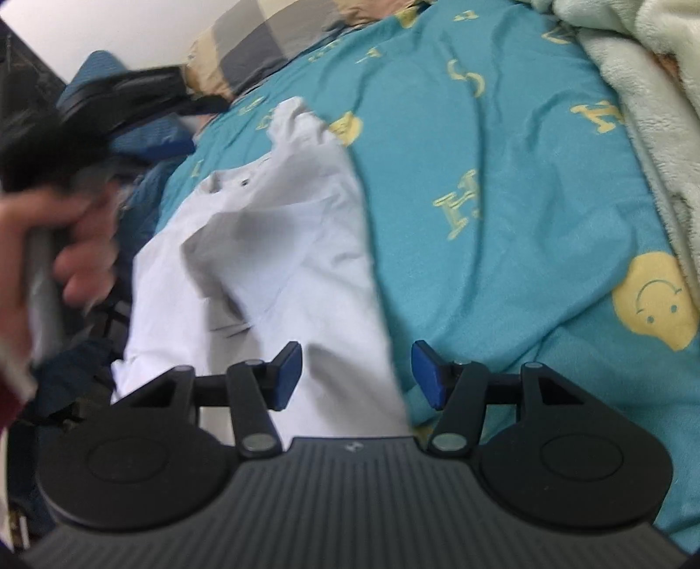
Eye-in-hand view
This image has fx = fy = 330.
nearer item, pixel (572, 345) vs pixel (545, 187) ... Pixel (572, 345)
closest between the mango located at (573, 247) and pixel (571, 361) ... Mango not visible
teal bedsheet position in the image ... (503, 175)
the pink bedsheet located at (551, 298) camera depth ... Not visible
